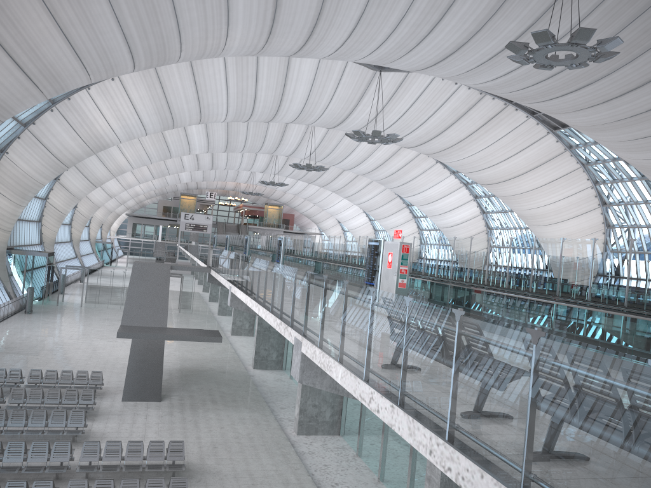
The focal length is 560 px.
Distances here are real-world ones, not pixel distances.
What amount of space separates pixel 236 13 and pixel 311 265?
11753 mm

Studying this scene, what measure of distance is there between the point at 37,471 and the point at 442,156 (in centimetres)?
4295

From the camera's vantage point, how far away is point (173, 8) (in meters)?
22.2

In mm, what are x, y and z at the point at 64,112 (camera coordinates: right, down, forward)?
(-16851, -8477, 36403)

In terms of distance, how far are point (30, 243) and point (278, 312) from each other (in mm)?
48700

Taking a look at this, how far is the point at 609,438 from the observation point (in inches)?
115

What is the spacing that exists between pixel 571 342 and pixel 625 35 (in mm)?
27890

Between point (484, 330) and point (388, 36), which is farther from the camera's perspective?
point (388, 36)

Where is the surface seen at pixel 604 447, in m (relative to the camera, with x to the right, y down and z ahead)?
(1.46, 1.07, 2.95)

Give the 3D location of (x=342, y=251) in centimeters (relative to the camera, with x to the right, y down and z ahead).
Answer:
(86, 39, 2784)

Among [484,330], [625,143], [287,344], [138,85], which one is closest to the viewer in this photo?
[484,330]

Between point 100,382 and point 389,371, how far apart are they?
62.0 ft

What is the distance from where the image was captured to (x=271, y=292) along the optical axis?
12.1 m

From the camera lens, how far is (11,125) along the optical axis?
33974 mm

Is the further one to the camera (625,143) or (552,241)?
(625,143)

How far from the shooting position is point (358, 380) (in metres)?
6.57

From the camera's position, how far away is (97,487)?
12619 mm

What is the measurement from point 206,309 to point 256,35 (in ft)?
100

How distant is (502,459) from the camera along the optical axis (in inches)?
149

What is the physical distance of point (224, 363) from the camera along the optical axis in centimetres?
2943

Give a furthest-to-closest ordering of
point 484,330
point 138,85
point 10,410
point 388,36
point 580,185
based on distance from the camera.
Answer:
point 580,185 → point 138,85 → point 388,36 → point 10,410 → point 484,330

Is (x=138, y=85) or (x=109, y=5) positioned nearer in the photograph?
(x=109, y=5)

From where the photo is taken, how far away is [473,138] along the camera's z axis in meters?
45.9
